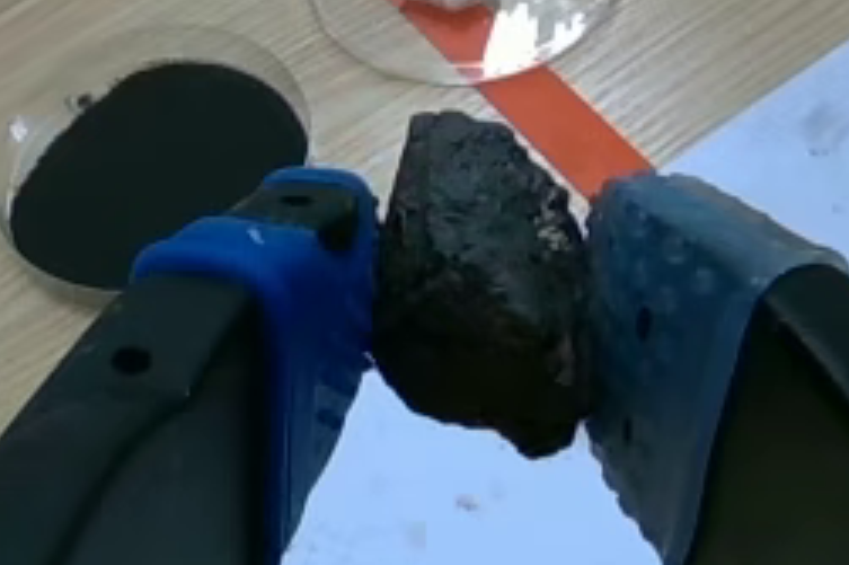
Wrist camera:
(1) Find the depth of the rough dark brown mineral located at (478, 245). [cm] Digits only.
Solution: 13.7
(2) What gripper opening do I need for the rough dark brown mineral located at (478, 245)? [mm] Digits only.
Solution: 21
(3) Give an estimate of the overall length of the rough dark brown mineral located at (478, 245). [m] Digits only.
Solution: 0.035
